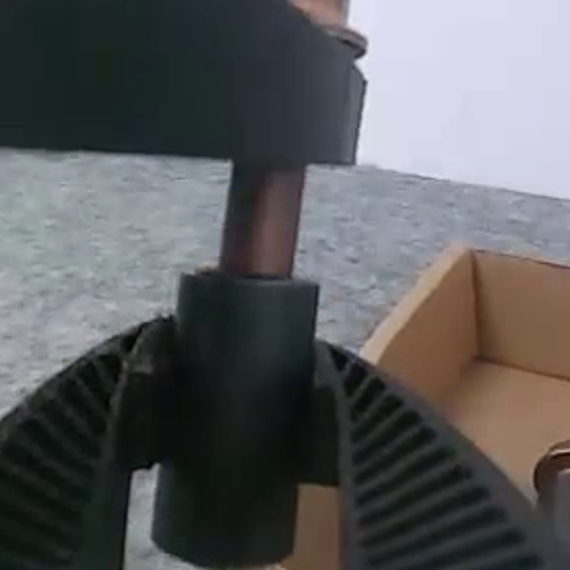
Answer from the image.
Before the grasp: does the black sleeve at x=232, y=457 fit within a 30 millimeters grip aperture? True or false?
True.
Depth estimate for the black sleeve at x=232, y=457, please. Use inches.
Around 4.5 inches.
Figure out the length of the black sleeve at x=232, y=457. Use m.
Around 0.035 meters.
